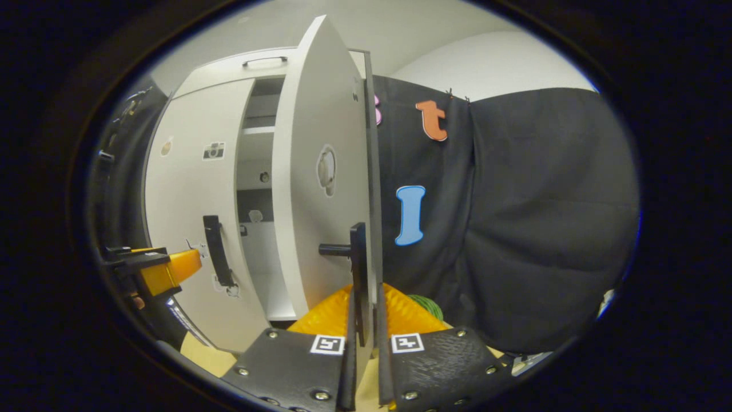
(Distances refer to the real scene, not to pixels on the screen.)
spatial distance point <420, 197> to point <426, 290>	66.5 cm
point <227, 122> observed depth	23.4 cm
distance from camera to point <384, 211>	79.0 cm
point <226, 212> range from camera	25.3 cm
camera range to point <494, 183>	81.4 cm
point <226, 212>–point <480, 177> distance	110.8 cm
point <494, 183> distance from point <227, 122>	111.8 cm
